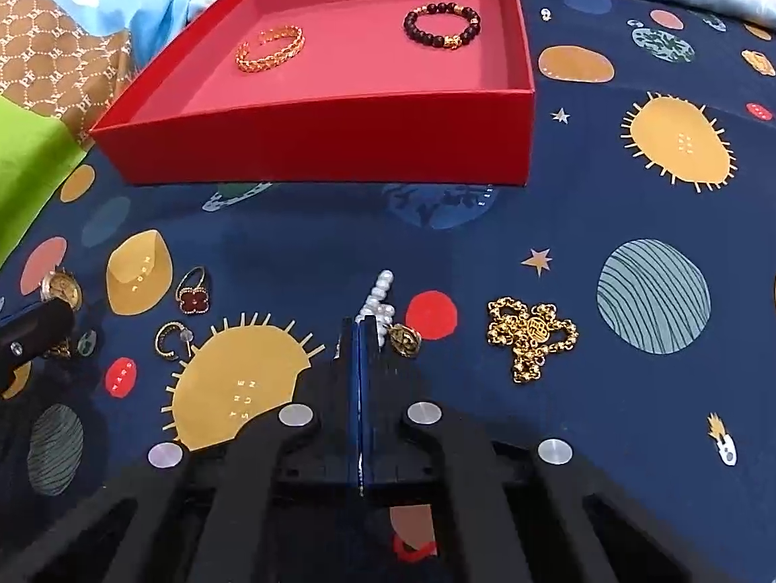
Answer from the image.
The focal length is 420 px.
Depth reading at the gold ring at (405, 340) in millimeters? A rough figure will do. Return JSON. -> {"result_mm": 144}
